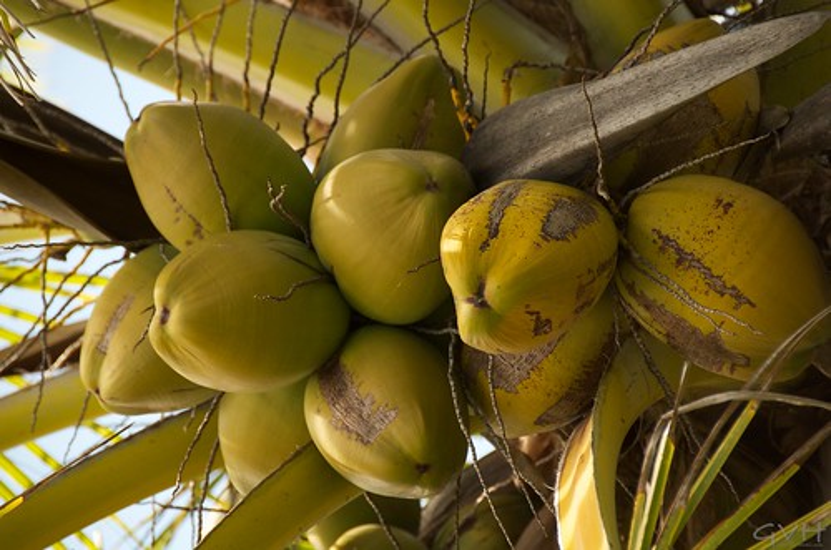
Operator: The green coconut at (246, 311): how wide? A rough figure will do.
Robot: The green coconut at (246, 311) is approximately 0.2 m in width.
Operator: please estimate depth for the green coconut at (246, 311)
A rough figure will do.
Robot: The green coconut at (246, 311) sits 2.1 m from the camera.
